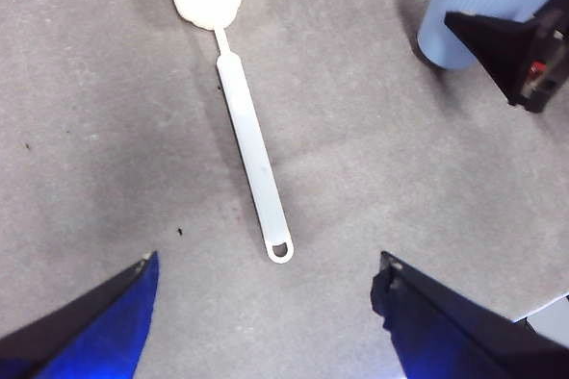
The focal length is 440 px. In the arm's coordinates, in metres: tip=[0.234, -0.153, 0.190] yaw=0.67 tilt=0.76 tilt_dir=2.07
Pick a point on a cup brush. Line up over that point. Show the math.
Cup brush: pixel (246, 140)
Going straight down, the gripper lands at: (227, 317)
Gap right in the image: about 0.010 m
Gap up in the image: about 0.126 m
Image right, in the arm's axes = (cos(yaw), sin(yaw)) = (cos(0.67), sin(0.67)) = (0.784, 0.621)
Image up, in the arm's axes = (-sin(yaw), cos(yaw)) = (-0.621, 0.784)
Move = gap right * image right + gap up * image up = 0.010 * (0.784, 0.621) + 0.126 * (-0.621, 0.784) = (-0.070, 0.105) m
Goal = tip + move = (0.234, -0.153) + (-0.070, 0.105) = (0.164, -0.048) m
Length of the move = sqrt((-0.070)^2 + 0.105^2) = 0.126 m
Already lined up (within 0.02 m)? 0.126 >= 0.02, so no
